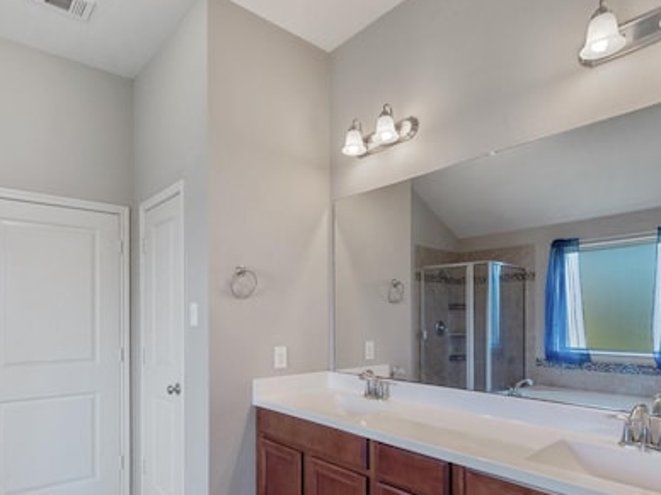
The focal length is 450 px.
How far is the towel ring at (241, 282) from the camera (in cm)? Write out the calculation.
Endpoints: (243, 266), (243, 299)
Real span ≈ 17.7 cm
Span in pixels = 299 - 266 = 33 px
Distance = focal length * real span / span in pixels = 450 * 17.7 / 33 = 241.4 cm
